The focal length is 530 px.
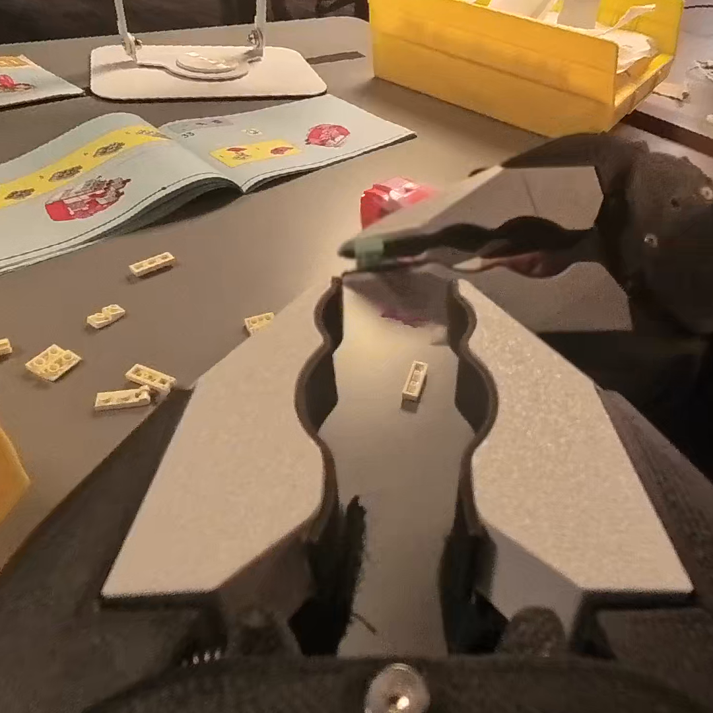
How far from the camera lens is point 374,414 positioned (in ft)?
0.84

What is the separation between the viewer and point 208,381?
0.10 m

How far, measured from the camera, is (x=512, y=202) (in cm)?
17.4

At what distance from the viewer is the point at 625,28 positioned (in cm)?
57.3

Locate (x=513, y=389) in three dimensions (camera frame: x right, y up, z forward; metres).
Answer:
(0.029, -0.006, 0.093)

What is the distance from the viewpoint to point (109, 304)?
304mm

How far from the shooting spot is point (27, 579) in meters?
0.07

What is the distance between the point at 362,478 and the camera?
232mm

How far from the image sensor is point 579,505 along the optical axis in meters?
0.07

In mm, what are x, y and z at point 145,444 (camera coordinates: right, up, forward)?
(-32, -14, 87)

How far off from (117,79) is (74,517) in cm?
57.5

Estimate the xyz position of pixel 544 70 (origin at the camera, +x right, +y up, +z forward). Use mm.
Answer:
(181, 269, 477)

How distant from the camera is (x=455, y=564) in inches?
8.11

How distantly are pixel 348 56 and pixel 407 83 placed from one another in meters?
0.12
